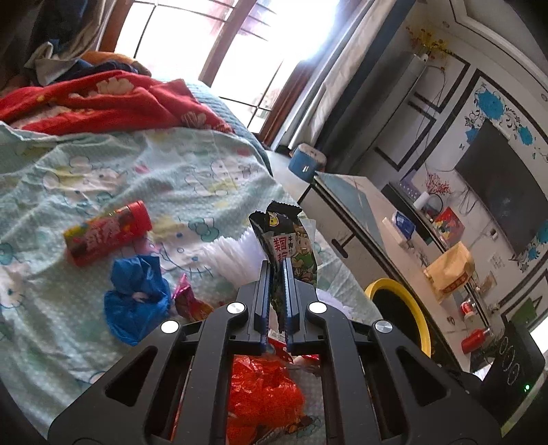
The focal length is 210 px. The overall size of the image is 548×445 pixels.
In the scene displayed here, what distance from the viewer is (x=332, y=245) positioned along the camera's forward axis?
3.026 feet

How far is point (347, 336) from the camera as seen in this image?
0.203ft

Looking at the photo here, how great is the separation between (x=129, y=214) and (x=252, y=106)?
6.105ft

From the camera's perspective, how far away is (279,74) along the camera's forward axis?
1565 millimetres

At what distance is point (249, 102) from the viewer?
1.681m

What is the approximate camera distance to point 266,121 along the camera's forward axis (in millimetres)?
1902

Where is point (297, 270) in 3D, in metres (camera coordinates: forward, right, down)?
(0.131, 0.015, 0.033)

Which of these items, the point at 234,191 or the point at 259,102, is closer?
the point at 234,191

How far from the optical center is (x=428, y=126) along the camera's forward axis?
5.586ft

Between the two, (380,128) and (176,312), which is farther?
(380,128)

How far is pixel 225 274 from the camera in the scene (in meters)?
0.188

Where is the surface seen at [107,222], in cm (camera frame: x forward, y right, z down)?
(14.7, -15.1, 0.4)

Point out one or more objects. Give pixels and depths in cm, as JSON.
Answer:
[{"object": "red plastic bag", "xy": [260, 387], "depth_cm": 10.5}, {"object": "red snack tube", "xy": [110, 232], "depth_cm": 14.7}, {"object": "green-and-black snack wrapper", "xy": [289, 246], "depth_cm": 12.9}, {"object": "bed sheet", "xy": [192, 171], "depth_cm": 30.3}, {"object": "blue crumpled bag", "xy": [135, 301], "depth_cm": 12.7}]

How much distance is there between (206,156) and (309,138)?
172.4 centimetres

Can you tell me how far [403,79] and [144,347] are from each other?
97.53 inches

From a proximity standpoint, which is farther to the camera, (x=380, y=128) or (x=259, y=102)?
(x=380, y=128)

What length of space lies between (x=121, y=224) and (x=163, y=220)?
0.204 feet

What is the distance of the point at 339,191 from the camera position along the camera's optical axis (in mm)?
935
